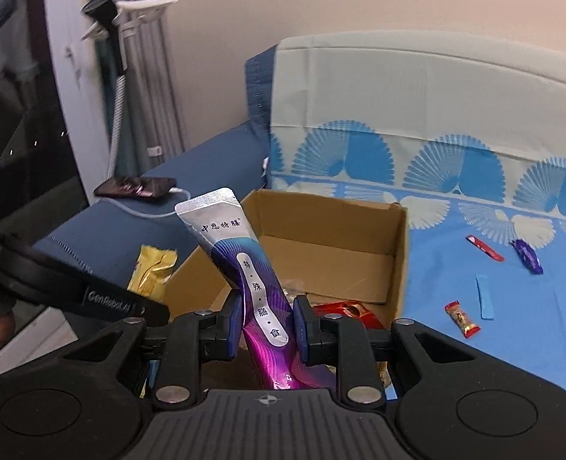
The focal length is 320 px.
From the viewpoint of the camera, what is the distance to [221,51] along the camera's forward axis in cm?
102.3

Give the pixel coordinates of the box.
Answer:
(398, 254)

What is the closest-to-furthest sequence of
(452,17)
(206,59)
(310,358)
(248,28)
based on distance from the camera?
(310,358)
(452,17)
(248,28)
(206,59)

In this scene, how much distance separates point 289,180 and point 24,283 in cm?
82.4

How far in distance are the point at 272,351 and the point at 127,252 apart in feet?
1.394

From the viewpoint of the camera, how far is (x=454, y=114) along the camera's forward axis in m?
0.679

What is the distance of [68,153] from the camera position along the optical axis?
1.078 metres

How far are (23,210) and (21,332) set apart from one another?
533mm

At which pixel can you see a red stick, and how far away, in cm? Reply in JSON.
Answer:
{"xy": [484, 248], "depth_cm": 59.1}

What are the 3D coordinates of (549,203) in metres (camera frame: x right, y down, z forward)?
(0.693, -0.064, 0.631)

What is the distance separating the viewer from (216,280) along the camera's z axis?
1.671 feet

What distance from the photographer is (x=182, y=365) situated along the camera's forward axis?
0.067 metres

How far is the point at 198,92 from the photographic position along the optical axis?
3.758 ft

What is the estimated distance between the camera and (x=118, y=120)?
2.772 feet

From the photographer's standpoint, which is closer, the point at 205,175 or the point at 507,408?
the point at 507,408

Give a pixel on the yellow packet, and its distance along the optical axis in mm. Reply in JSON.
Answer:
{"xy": [153, 269], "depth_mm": 222}

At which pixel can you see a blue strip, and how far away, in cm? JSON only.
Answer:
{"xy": [484, 295], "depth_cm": 48.1}

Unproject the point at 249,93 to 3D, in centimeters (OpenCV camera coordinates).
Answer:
(-9.1, -38.2, 85.0)

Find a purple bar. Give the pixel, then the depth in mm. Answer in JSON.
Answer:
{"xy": [527, 256], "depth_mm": 518}

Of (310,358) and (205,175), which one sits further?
(205,175)

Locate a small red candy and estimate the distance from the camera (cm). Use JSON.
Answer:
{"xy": [462, 318], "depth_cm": 44.4}

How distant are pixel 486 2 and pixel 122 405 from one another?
1.065 meters

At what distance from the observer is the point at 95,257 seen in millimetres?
431
